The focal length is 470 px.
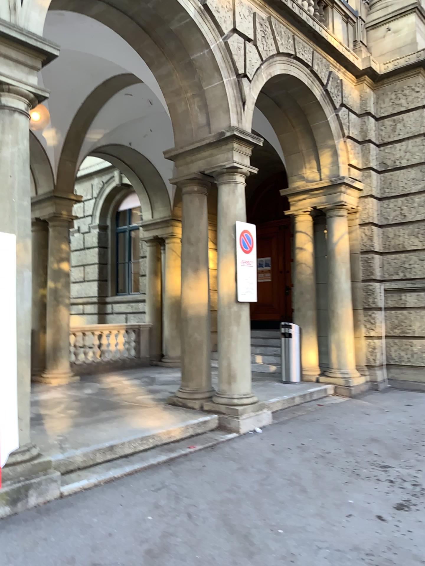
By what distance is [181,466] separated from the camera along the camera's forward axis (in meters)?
4.36

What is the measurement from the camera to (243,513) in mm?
3461

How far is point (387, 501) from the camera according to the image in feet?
11.8

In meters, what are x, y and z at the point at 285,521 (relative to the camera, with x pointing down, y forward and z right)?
(1.73, 3.32, 0.52)

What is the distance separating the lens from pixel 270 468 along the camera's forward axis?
4285 mm

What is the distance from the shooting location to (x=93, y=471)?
13.6 ft

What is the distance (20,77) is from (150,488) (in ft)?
11.7

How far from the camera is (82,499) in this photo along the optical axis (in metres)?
3.66

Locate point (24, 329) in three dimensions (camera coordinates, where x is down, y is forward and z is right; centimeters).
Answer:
(42, 373, -148)

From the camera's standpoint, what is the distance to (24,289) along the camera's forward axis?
3.73m

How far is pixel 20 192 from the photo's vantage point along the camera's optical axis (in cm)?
378

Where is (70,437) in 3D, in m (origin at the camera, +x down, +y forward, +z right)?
(1.58, 4.62, -1.38)

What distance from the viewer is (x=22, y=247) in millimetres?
3730

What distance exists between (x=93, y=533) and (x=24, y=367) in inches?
52.6
